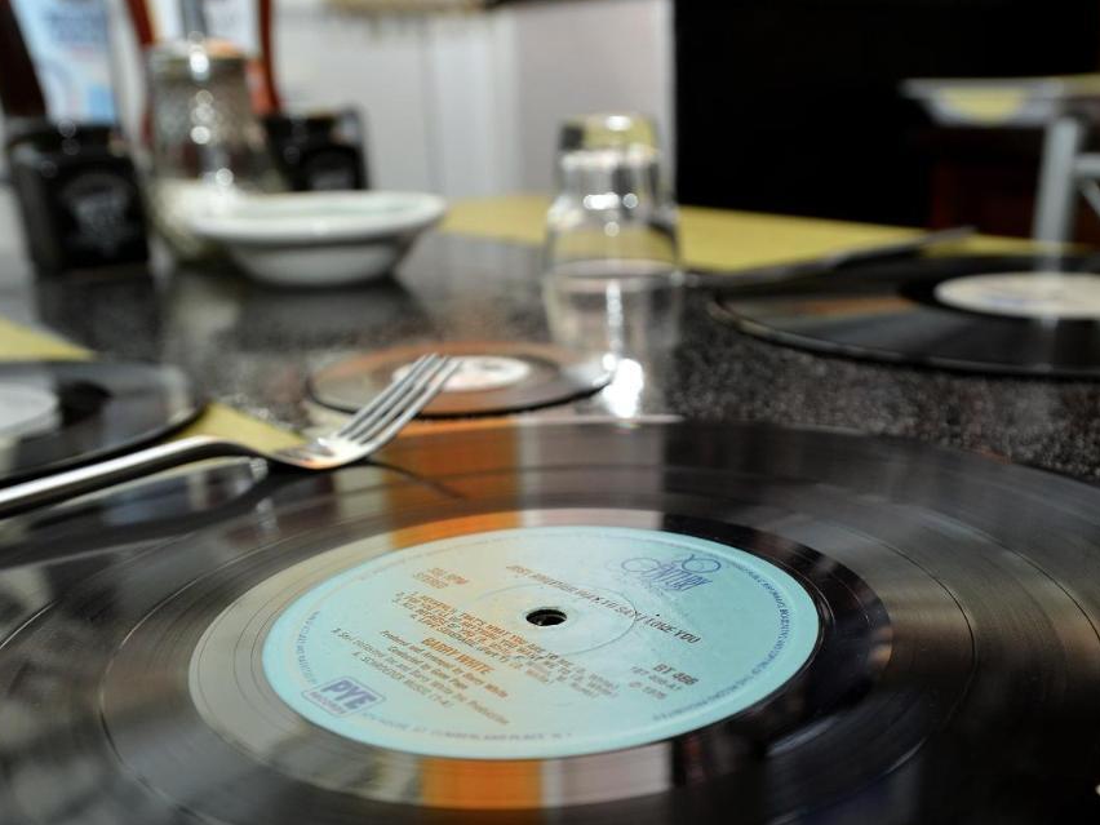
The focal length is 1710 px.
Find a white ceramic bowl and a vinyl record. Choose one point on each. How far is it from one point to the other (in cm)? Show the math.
White ceramic bowl: at (319, 235), depth ~ 73.5 cm
Vinyl record: at (1042, 315), depth ~ 62.8 cm
Difference across the image ~ 29.1 cm
Depth difference = 73.5 - 62.8 = 10.7 cm
Distance = sqrt(difference across the image**2 + depth difference**2) = sqrt(29.1**2 + 10.7**2) = 31.0 cm
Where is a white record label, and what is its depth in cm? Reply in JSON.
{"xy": [1059, 297], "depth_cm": 65.7}
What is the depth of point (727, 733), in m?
0.369
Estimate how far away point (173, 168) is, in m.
0.806
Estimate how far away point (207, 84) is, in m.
0.789
